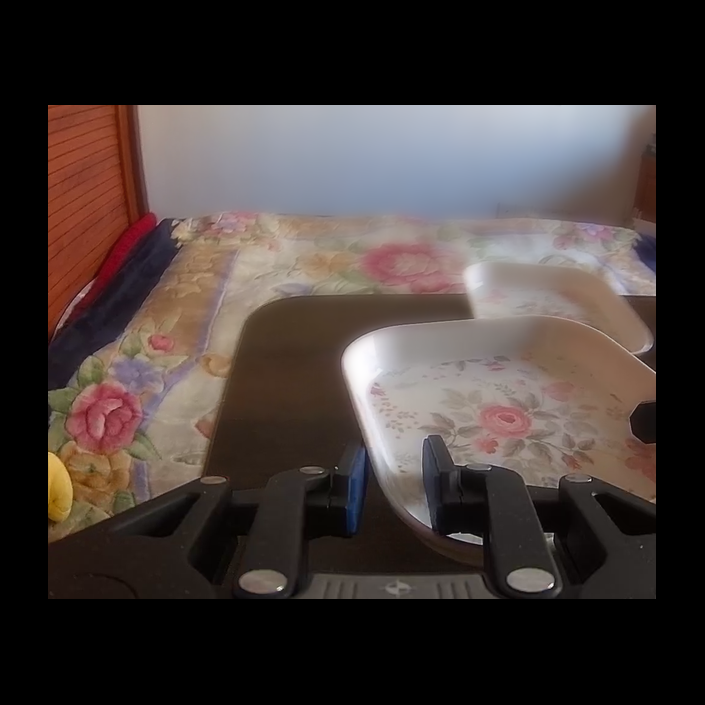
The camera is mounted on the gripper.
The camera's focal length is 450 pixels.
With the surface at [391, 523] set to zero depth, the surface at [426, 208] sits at 1.796 m.
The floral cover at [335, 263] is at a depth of 1.061 m.
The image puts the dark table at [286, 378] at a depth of 0.307 m.
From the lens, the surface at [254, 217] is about 1.282 m away.
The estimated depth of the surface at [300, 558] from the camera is 0.066 m.
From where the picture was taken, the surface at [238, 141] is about 1.822 m away.
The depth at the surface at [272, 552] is 0.068 m.
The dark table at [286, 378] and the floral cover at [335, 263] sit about 0.787 m from each other.
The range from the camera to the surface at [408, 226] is 1.266 m.
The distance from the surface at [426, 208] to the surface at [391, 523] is 1.972 m.
